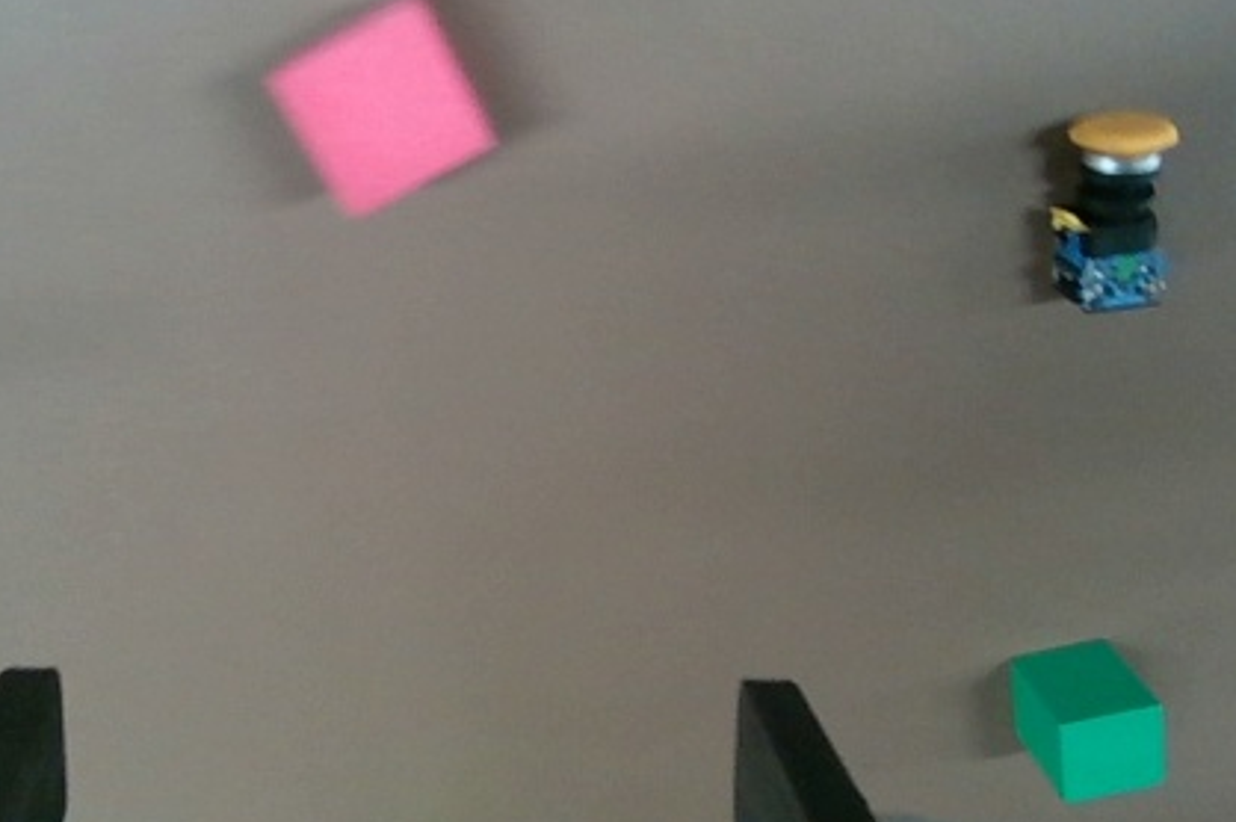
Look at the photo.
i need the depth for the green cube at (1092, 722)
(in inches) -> 20.9 inches
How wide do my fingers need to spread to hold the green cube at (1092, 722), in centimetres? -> 6.8 centimetres
